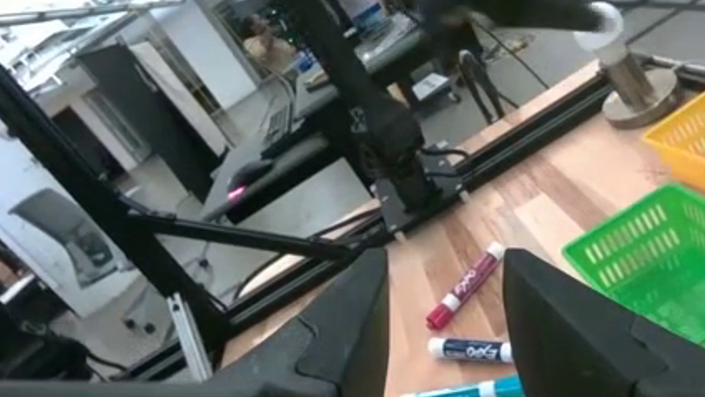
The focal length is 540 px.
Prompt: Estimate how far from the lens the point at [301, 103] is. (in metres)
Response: about 1.299m

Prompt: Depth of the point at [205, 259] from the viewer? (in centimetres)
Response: about 369.4cm

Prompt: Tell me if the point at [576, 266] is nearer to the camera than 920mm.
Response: yes

